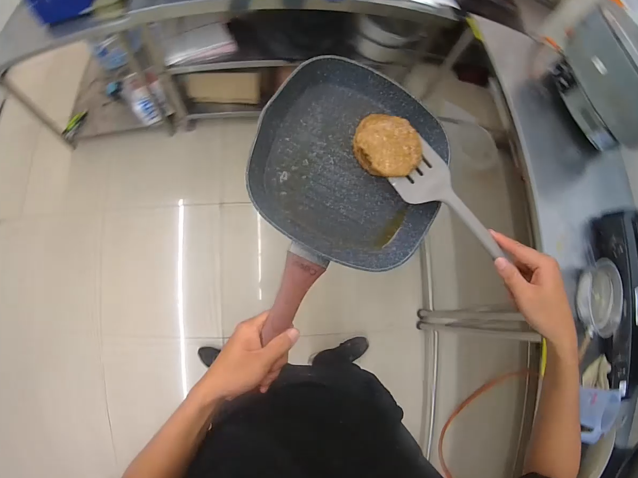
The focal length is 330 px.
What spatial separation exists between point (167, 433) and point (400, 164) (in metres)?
0.42

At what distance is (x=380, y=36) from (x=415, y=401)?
5.406ft

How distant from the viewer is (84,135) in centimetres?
145.4

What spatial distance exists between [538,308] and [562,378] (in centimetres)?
8.9

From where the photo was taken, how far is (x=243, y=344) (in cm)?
34.6

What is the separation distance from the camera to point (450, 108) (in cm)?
181.2

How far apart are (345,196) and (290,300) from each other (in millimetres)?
149

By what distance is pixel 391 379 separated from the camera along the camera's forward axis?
4.861 feet

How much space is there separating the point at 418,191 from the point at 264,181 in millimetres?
190

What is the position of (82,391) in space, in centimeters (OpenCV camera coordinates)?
(-112.6, 73.7, 115.3)

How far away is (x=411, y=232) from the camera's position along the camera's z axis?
0.42 meters

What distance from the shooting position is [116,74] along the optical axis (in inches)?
58.09

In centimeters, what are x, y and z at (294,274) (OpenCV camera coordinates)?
(-2.8, 4.1, 38.0)

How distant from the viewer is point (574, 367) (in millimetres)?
261

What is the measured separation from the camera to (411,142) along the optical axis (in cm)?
38.8

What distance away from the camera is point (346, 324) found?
4.859 ft

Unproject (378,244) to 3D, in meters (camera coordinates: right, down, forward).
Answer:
(0.080, 0.007, 0.437)
